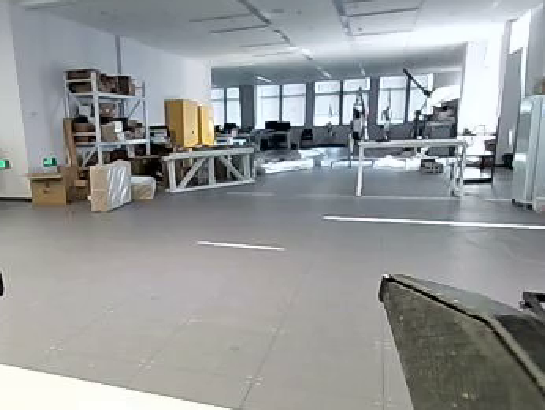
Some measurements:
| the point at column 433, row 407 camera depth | 8 cm |
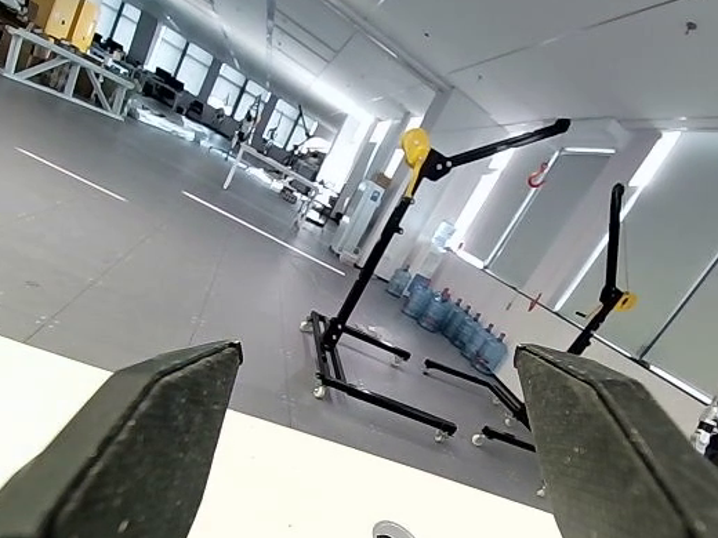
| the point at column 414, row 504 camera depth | 44 cm |
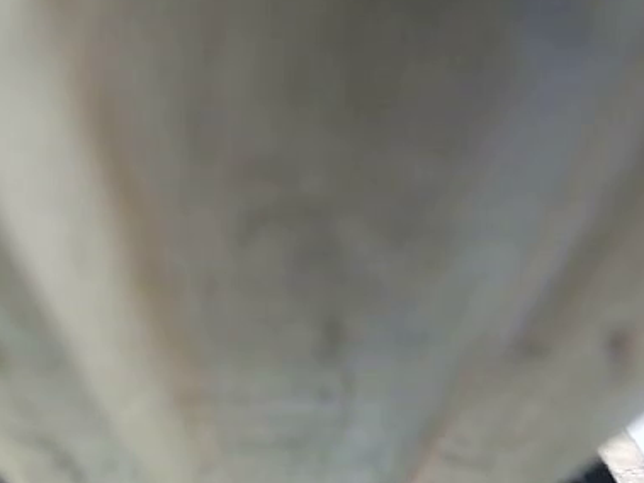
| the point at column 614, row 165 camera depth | 7 cm |
